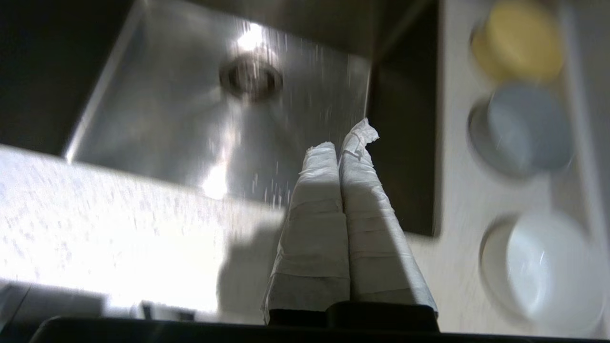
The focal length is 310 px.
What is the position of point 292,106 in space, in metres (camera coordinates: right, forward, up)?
(-0.026, 0.585, 0.125)

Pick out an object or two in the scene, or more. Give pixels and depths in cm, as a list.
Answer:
- pale yellow bowl (520,41): 39.4 cm

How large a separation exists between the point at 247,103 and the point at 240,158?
109 millimetres

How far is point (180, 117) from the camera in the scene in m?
0.53

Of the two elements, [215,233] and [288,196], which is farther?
[288,196]

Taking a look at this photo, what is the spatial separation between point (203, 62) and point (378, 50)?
339 millimetres

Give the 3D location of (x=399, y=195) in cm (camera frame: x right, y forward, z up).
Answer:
(13.1, 43.2, -3.1)

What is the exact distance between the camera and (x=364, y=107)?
24.42 inches

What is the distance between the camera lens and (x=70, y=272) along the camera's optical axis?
23.5cm

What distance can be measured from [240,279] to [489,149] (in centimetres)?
31.8

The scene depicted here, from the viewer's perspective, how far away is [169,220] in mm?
264

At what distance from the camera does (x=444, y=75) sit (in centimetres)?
41.3

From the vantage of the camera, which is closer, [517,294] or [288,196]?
[517,294]

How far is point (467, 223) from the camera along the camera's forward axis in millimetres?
345

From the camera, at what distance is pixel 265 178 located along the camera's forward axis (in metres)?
0.53

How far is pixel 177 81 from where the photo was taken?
0.54 m

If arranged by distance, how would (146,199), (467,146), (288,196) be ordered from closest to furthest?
(146,199), (467,146), (288,196)

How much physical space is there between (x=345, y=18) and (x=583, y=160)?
426 millimetres
